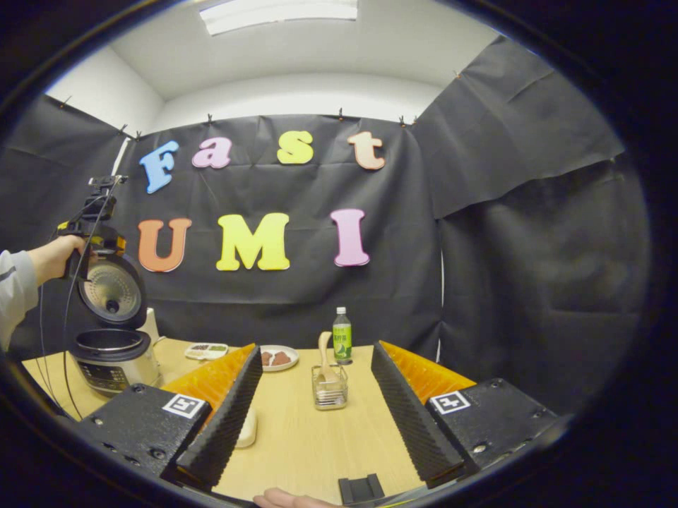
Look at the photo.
Relative to the camera, the chopstick holder @ (329, 388) sits at a depth of 39.8 centimeters.
The distance from the camera to the small tray @ (206, 350) comes out to 66.9 centimeters.
The distance from the camera to the plate @ (277, 358) is 68.3 centimeters.
From the viewpoint of this photo, the green bottle @ (342, 336) is 69.1 centimeters away.
The surface at (158, 117) sits deeper in the scene than the surface at (280, 233), by 21.3 centimeters.
